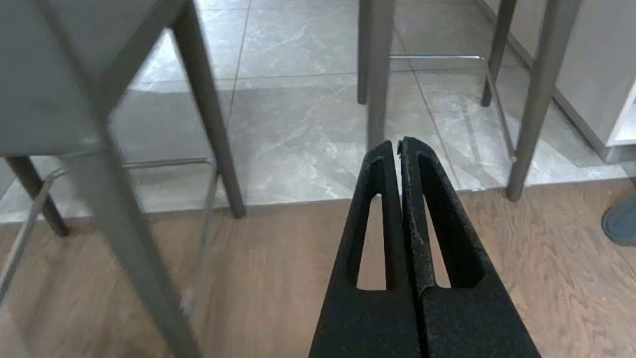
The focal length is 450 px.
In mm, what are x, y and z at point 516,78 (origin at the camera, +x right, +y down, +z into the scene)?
(653, -329, 1395)

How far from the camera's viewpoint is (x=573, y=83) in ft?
3.598

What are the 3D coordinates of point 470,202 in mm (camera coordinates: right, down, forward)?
(357, 53, 1011)

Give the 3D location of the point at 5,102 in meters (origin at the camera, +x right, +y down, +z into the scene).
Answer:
(-0.236, -0.058, 0.362)

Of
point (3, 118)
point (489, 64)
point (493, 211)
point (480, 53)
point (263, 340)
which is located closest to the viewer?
point (3, 118)

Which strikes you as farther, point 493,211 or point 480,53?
point 480,53

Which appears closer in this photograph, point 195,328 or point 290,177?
point 195,328

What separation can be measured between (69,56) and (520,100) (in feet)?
4.099

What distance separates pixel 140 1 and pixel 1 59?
0.234m

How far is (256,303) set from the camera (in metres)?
0.864

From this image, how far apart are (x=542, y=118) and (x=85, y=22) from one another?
0.778 metres

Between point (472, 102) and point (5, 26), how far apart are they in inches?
47.32

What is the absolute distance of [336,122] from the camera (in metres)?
1.262

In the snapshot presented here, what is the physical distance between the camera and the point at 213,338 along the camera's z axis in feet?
2.692

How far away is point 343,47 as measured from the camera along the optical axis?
1574 mm

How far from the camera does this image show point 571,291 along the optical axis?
81.6 centimetres

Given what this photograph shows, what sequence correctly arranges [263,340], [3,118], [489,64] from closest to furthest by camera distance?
1. [3,118]
2. [263,340]
3. [489,64]

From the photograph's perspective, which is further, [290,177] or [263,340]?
[290,177]

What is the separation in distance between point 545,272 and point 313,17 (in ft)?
4.345

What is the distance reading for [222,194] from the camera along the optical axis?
108.2cm

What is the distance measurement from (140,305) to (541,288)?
76.4 centimetres

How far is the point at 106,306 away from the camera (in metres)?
0.880

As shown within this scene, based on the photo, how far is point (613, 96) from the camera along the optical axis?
36.70 inches
